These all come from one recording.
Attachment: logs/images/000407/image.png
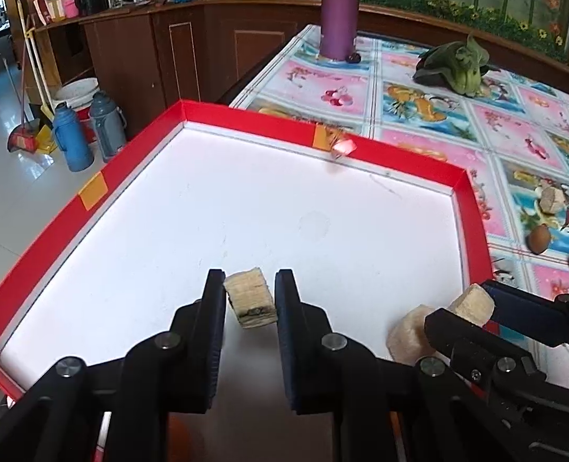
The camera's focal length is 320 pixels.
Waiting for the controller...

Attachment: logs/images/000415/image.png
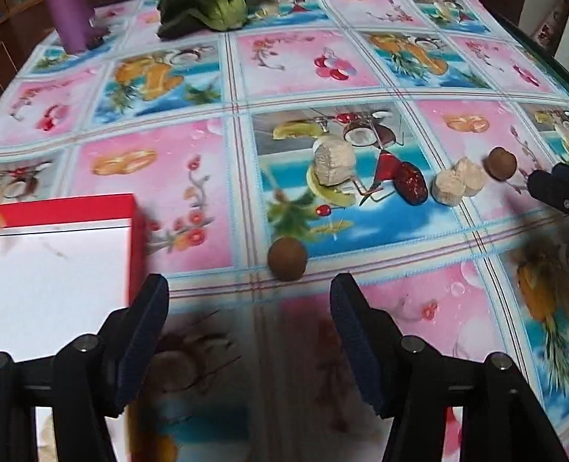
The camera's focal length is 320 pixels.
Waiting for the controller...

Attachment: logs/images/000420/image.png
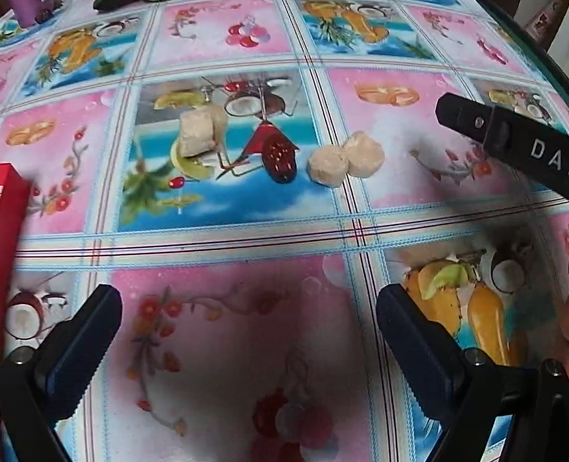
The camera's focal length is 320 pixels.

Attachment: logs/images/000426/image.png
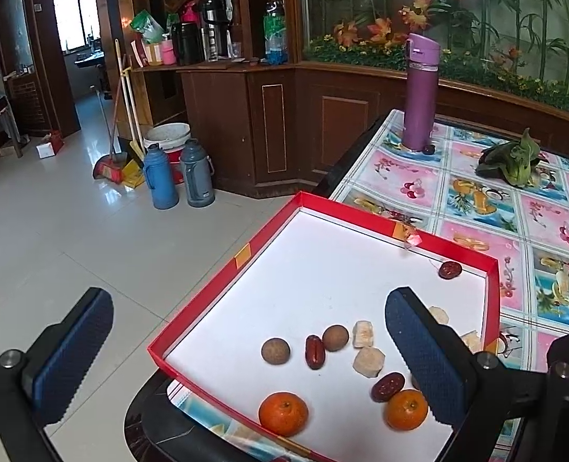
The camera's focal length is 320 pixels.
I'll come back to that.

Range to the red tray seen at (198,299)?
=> It's roughly 269 mm from the lens.
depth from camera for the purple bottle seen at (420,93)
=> Maybe 517 mm.
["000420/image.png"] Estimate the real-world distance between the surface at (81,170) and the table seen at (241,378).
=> Roughly 160 mm in a straight line.
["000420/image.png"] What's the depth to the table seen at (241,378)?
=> 135 mm or so.
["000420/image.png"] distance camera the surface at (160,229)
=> That's 165 mm.
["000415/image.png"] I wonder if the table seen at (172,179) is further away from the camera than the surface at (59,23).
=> No
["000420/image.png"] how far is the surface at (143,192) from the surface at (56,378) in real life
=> Looks like 131 mm.
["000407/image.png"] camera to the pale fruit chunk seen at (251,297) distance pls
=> I'd say 104 mm.
